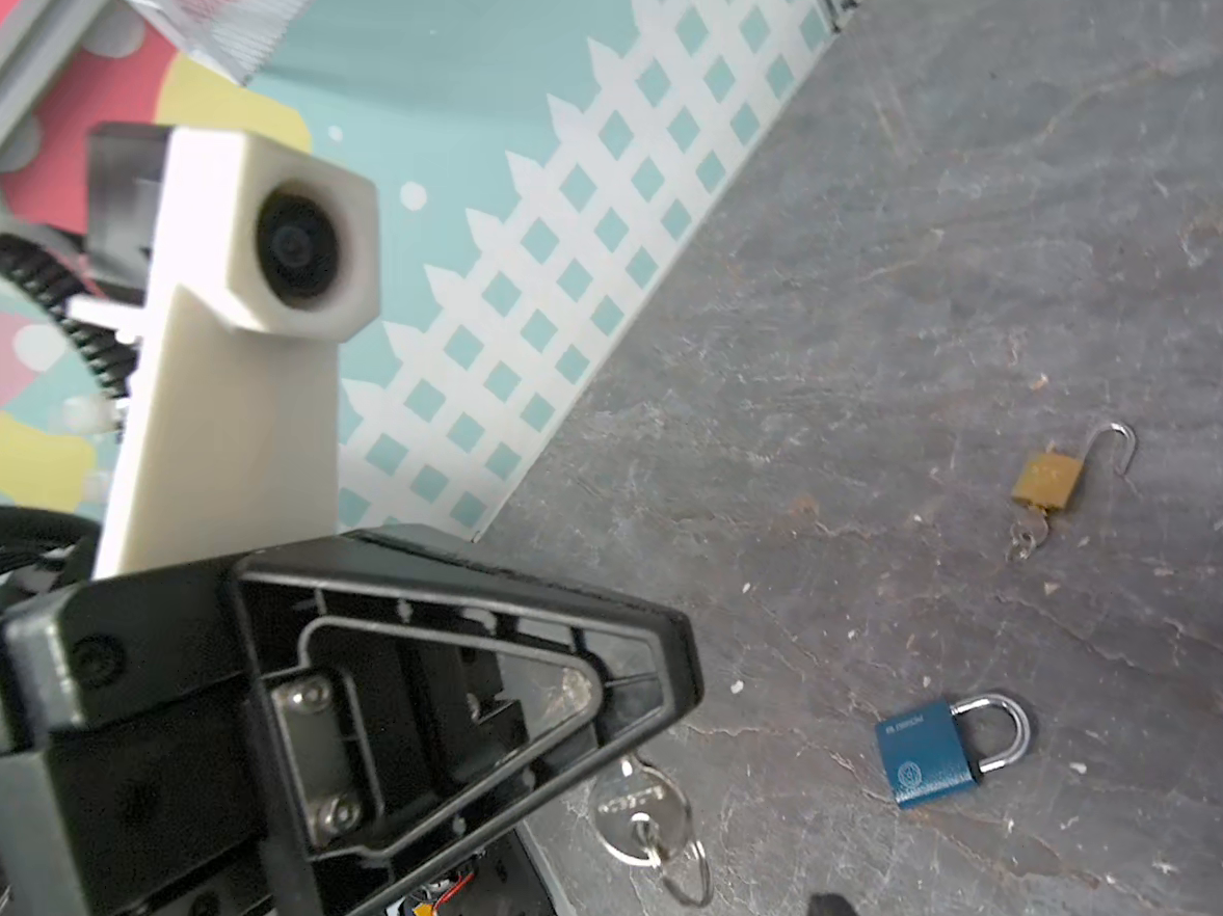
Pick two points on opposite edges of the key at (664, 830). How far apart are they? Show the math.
Real span ≈ 4.7 cm
Edge pixels: (626, 862), (690, 810)
Span in the image = √((690 - 626)² + (862 - 810)²) = 82 px
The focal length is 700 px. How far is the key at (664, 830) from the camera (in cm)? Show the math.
Distance from the camera = focal length × real span / span in the image = 700 × 4.7 / 82 = 40.1 cm
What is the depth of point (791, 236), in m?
0.564
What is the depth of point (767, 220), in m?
0.594
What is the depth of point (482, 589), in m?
0.116
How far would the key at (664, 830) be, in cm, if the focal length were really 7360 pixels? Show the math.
Distance from the camera = focal length × real span / span in the image = 7360 × 4.7 / 82 = 421.9 cm
